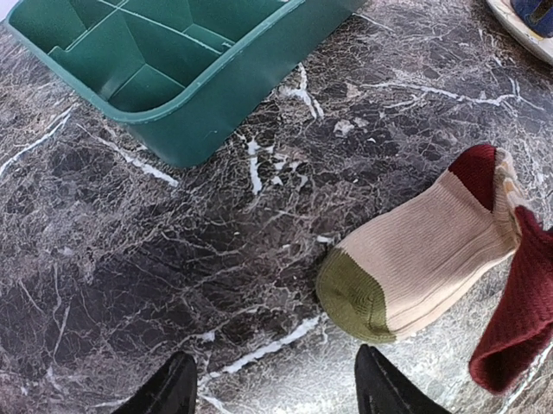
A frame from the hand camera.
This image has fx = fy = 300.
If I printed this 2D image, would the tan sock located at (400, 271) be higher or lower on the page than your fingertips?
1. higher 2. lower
1

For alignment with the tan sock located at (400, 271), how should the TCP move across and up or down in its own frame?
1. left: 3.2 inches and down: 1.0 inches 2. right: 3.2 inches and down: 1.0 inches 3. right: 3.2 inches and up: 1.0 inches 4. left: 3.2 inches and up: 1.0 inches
2

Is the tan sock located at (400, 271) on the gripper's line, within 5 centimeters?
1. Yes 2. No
2

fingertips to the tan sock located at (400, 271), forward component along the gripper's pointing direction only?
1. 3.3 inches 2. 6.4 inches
1

